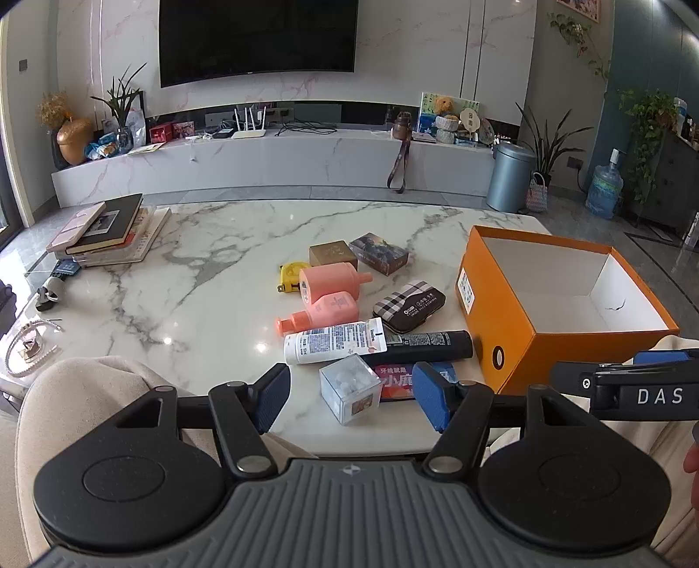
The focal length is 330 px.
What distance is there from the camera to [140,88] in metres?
1.515

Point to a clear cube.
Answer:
[348, 388]

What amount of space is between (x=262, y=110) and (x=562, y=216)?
6.874 ft

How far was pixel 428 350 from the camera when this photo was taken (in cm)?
36.7

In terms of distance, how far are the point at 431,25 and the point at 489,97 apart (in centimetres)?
60.9

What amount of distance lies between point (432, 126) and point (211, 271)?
1.832 meters

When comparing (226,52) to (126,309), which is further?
(226,52)

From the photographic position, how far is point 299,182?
1.846 m

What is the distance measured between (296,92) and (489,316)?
6.251 ft

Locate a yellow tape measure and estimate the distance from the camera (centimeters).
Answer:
(291, 277), 47.5 centimeters

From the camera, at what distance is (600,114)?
1.717 m

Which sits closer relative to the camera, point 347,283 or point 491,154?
point 347,283

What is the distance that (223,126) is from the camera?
179.4 cm

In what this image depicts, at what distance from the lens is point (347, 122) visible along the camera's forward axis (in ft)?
6.238

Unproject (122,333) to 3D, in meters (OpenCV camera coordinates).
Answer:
(-0.331, 0.060, 0.386)

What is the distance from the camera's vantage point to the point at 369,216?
0.687 metres

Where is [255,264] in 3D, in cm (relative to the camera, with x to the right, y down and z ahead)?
(-15.9, -4.5, 52.9)

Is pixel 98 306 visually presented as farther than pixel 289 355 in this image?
Yes

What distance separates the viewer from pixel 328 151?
174.5 cm
